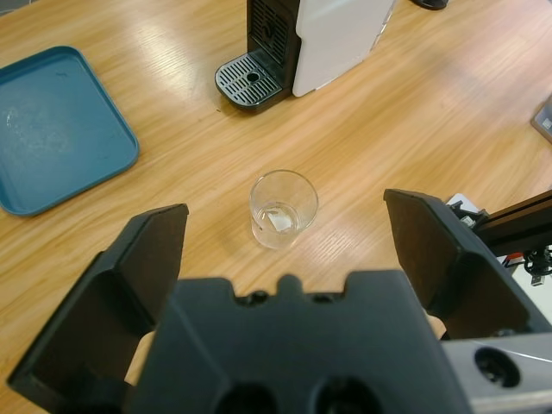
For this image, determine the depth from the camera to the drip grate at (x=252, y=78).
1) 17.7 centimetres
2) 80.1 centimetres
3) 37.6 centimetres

3) 37.6 centimetres

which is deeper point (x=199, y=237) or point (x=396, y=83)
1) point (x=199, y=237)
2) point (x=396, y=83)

2) point (x=396, y=83)

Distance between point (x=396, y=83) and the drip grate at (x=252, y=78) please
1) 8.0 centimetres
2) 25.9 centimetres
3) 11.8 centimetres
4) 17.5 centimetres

2) 25.9 centimetres

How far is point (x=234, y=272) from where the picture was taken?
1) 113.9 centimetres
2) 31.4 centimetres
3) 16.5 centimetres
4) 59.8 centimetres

2) 31.4 centimetres

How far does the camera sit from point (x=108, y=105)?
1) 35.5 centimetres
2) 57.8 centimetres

1) 35.5 centimetres

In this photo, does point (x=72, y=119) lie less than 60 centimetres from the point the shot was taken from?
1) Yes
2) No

1) Yes

